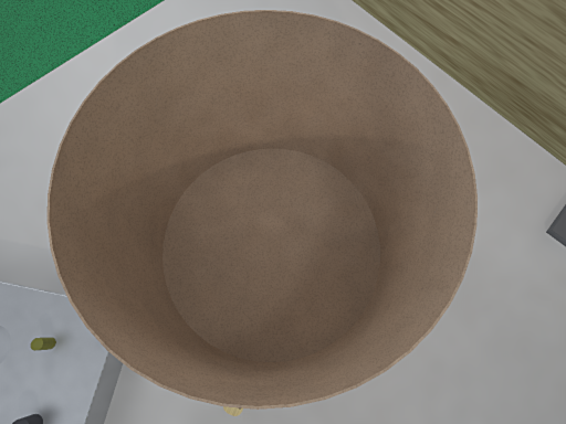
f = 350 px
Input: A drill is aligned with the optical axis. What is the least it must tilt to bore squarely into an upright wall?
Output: 71 degrees
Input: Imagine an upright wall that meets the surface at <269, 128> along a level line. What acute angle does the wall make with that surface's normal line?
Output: 88 degrees
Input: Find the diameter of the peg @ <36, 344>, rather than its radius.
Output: 0.4 inches
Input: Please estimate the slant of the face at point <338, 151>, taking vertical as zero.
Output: 2 degrees
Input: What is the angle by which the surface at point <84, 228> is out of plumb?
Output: 0 degrees
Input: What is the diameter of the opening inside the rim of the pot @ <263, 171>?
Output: 9.0 inches
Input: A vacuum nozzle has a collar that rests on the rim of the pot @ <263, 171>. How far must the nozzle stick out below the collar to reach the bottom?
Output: 6.9 inches
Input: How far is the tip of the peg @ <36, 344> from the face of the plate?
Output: 0.7 inches
